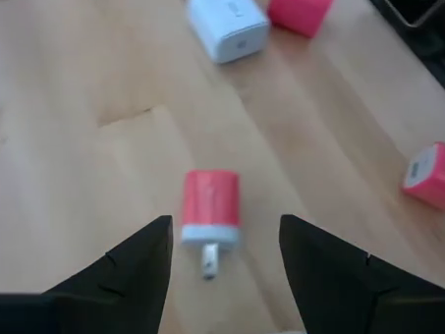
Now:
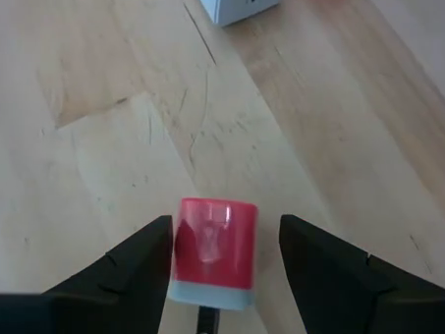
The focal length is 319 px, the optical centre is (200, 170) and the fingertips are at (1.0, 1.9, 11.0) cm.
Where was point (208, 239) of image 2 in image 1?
[208, 195]
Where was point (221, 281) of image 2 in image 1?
[218, 221]
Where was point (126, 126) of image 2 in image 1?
[149, 127]
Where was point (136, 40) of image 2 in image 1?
[157, 69]
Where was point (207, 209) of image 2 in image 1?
[207, 176]
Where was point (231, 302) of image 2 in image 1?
[226, 236]
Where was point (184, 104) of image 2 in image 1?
[191, 116]
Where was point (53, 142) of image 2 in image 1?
[95, 137]
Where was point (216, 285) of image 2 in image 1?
[215, 224]
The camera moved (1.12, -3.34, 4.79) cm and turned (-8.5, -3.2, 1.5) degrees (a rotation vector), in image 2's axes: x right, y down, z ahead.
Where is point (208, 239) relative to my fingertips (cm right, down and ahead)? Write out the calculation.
Same point in image 1: (208, 195)
Lens distortion: small
Corrected for the turn = (208, 195) rotated by (8.5, 3.2, -1.5) degrees = (226, 147)
Disparity in y = 147 - 239 = -92 px
Pixels from centre = 147 - 170 = -23 px
Depth = (focal length · move down - pixels from centre · move ahead) / disparity = (319 · (-3.34) - (-23) · 4.79) / (-92) = (-1065.46 - (-110.17)) / (-92) = -955.29 / (-92) = 10.4 cm
Right of the camera = (x - centre x) · depth / focal length = (208 - 200) · 10.4 / 319 = 0.3 cm
Down from the camera = (y - centre y) · depth / focal length = (239 - 170) · 10.4 / 319 = 2.2 cm
From the fingertips = (right, down, depth) - fingertips = (0.3, 2.2, 10.4) - (1.0, 1.9, 11.0) = (-0.7, 0.3, -0.6) cm
Between the fingers? yes
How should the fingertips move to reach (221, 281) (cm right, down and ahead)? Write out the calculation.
Same point in image 1: (218, 221)
Lens distortion: small
Corrected for the turn = (218, 221) rotated by (8.5, 3.2, -1.5) degrees = (236, 173)
Disparity in y = 173 - 281 = -108 px
Pixels from centre = 173 - 170 = 3 px
Depth = (focal length · move down - pixels from centre · move ahead) / disparity = (319 · (-3.34) - 3 · 4.79) / (-108) = (-1065.46 - 14.37) / (-108) = -1079.83 / (-108) = 10.0 cm
Right of the camera = (x - centre x) · depth / focal length = (221 - 200) · 10.0 / 319 = 0.7 cm
Down from the camera = (y - centre y) · depth / focal length = (281 - 170) · 10.0 / 319 = 3.5 cm
From the fingertips = (right, down, depth) - fingertips = (0.7, 3.5, 10.0) - (1.0, 1.9, 11.0) = (-0.3, 1.6, -1.0) cm
Between the fingers? maybe
